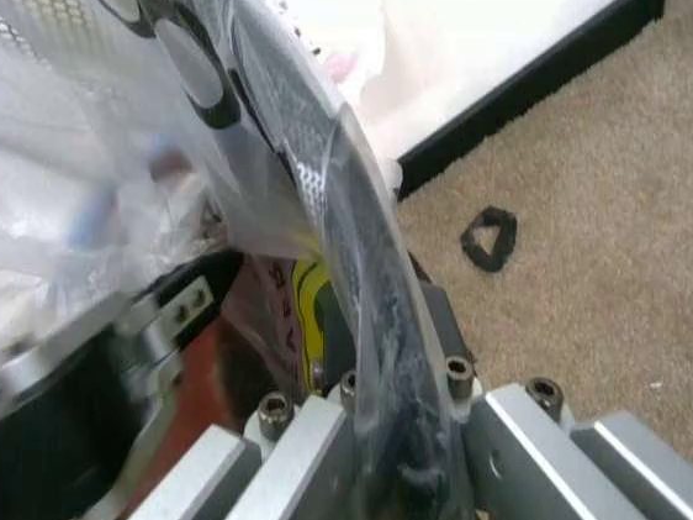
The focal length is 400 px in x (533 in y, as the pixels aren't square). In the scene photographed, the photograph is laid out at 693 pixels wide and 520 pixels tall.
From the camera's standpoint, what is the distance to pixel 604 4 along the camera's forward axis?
1.617 feet

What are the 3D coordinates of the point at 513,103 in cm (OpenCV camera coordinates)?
(21.7, -15.2, 52.6)

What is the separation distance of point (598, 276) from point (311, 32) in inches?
13.23

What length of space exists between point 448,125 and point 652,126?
0.736ft

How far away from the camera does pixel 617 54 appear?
0.52 m

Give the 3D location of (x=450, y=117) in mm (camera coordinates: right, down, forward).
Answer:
(133, -136, 518)

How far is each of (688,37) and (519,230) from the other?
270 mm

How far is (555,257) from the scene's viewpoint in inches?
17.40

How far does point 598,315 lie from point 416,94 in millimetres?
267

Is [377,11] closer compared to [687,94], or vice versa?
[377,11]

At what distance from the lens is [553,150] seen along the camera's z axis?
500 mm

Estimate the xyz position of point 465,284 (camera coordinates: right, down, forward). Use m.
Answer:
(0.140, 0.022, 0.473)

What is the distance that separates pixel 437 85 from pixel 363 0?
0.663 feet

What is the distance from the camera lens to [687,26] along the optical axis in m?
0.50

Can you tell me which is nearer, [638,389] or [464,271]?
[638,389]

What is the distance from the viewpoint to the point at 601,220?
17.23 inches

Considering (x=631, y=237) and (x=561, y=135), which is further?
(x=561, y=135)

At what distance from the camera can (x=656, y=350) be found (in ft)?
1.20

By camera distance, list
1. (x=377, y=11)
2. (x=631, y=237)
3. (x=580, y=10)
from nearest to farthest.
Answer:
1. (x=377, y=11)
2. (x=631, y=237)
3. (x=580, y=10)

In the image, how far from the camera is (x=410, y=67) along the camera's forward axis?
465 mm

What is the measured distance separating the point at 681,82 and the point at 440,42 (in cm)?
28.0

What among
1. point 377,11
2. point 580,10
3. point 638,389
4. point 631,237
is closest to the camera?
point 377,11

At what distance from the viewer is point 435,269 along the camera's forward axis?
0.50 metres
